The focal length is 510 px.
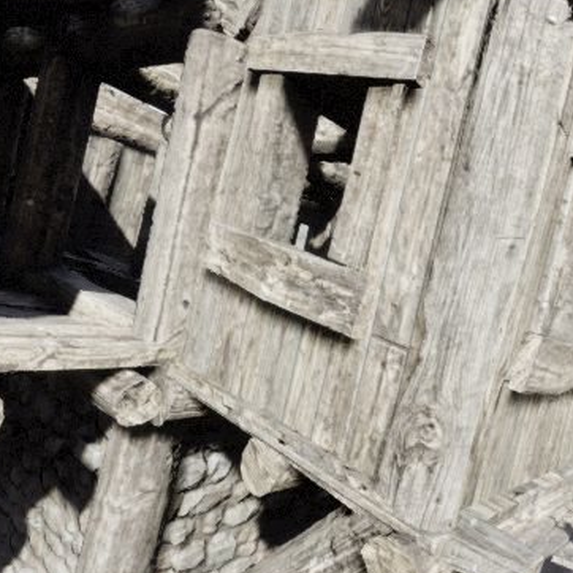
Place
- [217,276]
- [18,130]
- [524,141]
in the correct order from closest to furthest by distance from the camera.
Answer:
[524,141], [217,276], [18,130]

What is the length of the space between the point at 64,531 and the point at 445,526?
3.27 metres

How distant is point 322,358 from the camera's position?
2.76m

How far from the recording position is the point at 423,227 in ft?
7.92

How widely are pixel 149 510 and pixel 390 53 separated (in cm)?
333

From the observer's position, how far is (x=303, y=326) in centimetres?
289

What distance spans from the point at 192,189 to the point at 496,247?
6.97 ft

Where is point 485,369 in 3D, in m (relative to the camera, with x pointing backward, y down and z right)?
(-2.14, 0.37, 0.88)

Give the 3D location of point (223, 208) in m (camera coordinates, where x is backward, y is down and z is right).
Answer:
(-3.50, -0.52, -0.40)

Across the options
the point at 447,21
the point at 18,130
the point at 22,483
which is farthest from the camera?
the point at 18,130

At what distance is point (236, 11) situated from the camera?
3.55m

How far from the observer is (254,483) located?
282cm

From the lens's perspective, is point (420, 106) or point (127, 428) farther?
point (127, 428)

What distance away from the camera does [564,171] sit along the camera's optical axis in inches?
98.6

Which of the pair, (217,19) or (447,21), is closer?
(447,21)

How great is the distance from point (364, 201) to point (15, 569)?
14.6 ft

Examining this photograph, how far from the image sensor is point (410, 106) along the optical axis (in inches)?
101

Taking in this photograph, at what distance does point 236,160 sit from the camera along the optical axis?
348cm

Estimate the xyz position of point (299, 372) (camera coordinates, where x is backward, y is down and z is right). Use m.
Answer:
(-2.86, 0.49, 0.09)

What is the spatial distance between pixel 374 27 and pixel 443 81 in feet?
2.05

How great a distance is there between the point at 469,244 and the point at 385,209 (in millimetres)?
552

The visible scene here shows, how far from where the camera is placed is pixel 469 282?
2147mm

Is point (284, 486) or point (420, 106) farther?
point (284, 486)
